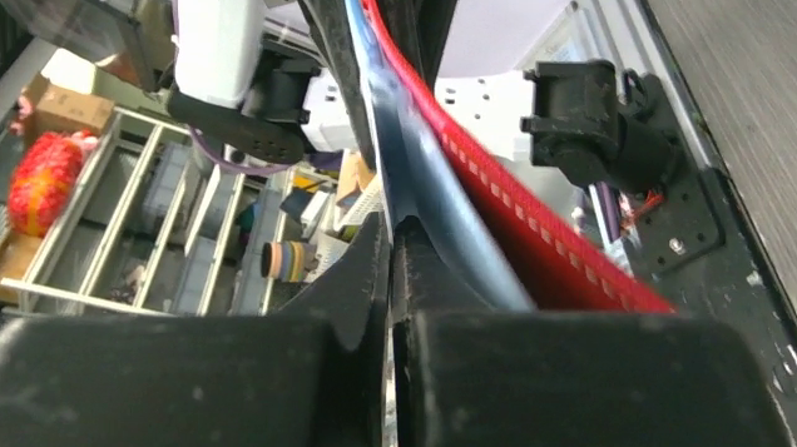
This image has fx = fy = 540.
Measure the red cover at 52,164 for me, longest side. Answer: 0.66 metres.
What's the camera's distance to the red cover at 52,164? Answer: 3.45 metres.
